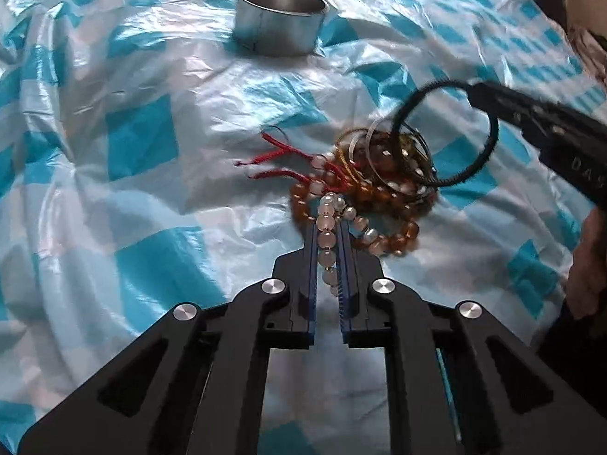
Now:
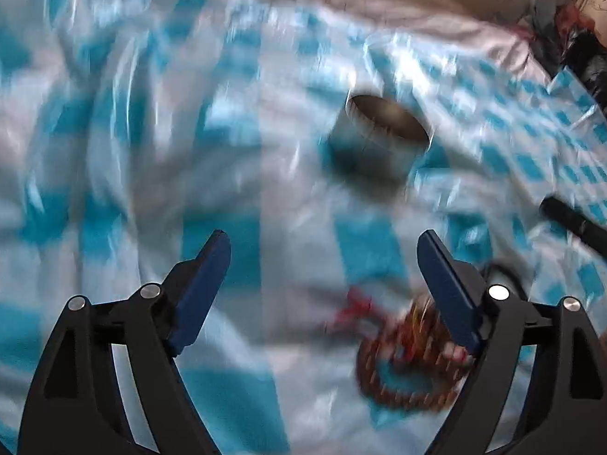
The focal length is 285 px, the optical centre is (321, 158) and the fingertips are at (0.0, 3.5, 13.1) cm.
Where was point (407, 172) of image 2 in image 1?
[314, 45]
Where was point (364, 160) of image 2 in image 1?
[263, 35]
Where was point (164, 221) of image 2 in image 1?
[90, 131]
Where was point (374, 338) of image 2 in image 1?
[300, 175]
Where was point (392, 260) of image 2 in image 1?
[306, 109]
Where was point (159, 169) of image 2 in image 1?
[81, 93]
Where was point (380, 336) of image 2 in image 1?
[307, 173]
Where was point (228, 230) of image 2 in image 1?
[143, 116]
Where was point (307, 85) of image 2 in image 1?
out of view
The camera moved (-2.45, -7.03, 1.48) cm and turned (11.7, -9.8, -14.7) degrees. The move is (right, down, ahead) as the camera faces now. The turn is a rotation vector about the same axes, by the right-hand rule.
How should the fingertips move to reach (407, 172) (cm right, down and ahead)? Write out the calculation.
Match in image 1: (314, 45)
Lens distortion: too large to triangulate
Estimated depth ~ 27.9 cm
Right of the camera ~ 8.7 cm
Down from the camera ~ 1.4 cm
From the fingertips = (right, down, depth) - fingertips = (8.7, 1.4, 27.9) - (0.0, 3.5, 13.1) = (8.7, -2.1, 14.8) cm
Would the fingertips close on that exact spot? no
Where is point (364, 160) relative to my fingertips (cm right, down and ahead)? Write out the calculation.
Match in image 1: (263, 35)
Lens distortion: too large to triangulate
Estimated depth ~ 26.5 cm
Right of the camera = (x - centre x) * depth / focal length = (364 - 321) * 26.5 / 285 = 4.0 cm
Down from the camera = (y - centre y) * depth / focal length = (160 - 158) * 26.5 / 285 = 0.2 cm
From the fingertips = (right, down, depth) - fingertips = (4.0, 0.2, 26.5) - (0.0, 3.5, 13.1) = (4.0, -3.3, 13.4) cm
Would the fingertips close on that exact spot? no
